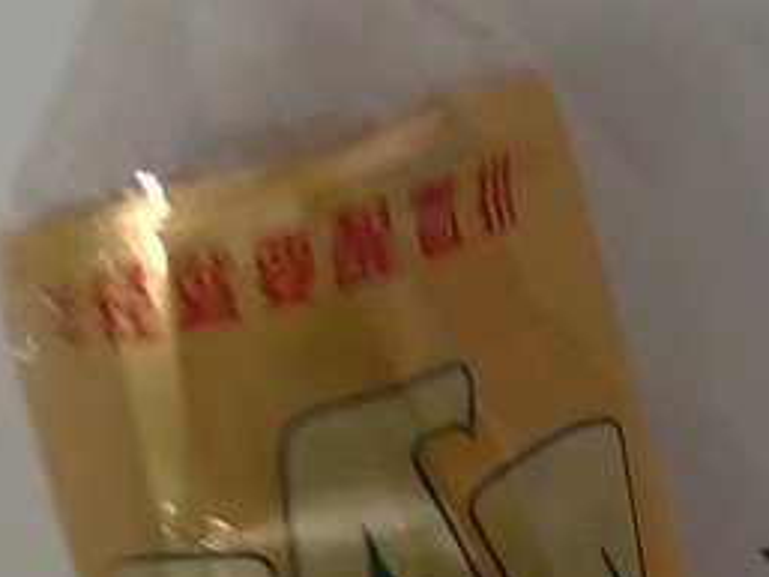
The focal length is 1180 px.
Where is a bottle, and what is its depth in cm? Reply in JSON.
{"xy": [312, 318], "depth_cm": 10.6}
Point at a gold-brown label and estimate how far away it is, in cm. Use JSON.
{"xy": [360, 485], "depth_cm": 11.1}
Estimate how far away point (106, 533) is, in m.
0.120
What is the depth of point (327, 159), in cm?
10.4
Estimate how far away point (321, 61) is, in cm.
11.7
